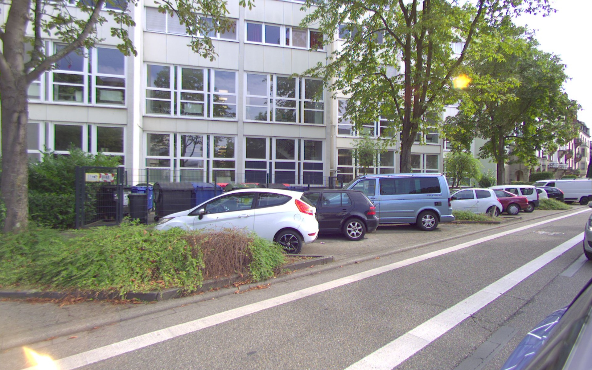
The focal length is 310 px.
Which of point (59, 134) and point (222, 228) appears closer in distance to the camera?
point (222, 228)

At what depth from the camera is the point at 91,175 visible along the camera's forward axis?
9533 millimetres

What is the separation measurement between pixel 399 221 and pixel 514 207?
10.3m

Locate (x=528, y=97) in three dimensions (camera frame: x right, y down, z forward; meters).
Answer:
(16.13, -5.49, 20.86)

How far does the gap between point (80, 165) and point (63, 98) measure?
7872 millimetres

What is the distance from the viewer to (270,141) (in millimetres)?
20795

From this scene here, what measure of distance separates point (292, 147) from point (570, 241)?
16375mm

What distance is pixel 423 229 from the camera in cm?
1049

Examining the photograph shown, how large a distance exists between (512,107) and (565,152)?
5366cm

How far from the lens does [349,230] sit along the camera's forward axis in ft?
28.5

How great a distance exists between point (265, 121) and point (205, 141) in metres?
3.68

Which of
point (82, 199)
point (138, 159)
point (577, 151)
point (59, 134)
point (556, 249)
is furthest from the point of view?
point (577, 151)

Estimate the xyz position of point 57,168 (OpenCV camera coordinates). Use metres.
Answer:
(-7.55, -0.41, 9.84)

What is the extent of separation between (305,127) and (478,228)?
36.7 feet

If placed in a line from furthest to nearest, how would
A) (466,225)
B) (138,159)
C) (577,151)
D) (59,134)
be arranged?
(577,151)
(59,134)
(138,159)
(466,225)

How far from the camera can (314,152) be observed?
71.5 ft

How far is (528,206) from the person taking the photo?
655 inches

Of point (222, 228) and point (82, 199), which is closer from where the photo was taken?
point (222, 228)

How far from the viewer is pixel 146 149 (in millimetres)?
17305

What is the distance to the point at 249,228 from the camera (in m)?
6.63

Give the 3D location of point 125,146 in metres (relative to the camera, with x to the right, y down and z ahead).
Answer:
(-8.26, -1.65, 15.14)

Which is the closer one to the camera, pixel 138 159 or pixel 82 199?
pixel 82 199

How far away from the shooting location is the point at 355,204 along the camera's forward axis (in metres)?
8.74
